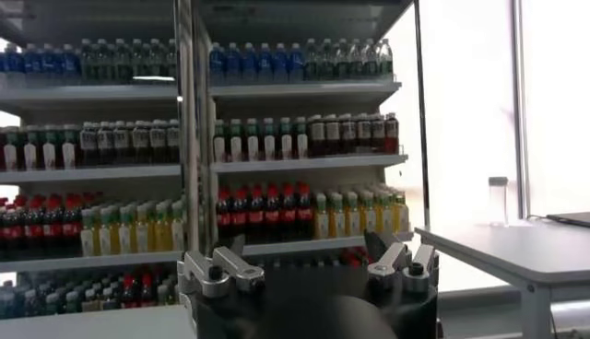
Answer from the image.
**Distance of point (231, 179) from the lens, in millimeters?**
Approximately 1596 millimeters.

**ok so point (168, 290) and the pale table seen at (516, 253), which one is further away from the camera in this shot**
Point (168, 290).

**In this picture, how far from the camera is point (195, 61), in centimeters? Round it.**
Approximately 122 centimeters.

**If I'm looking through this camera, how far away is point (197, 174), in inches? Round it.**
Approximately 47 inches.

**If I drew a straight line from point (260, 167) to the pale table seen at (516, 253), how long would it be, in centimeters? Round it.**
Approximately 93 centimeters.

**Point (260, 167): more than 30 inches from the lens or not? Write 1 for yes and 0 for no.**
1

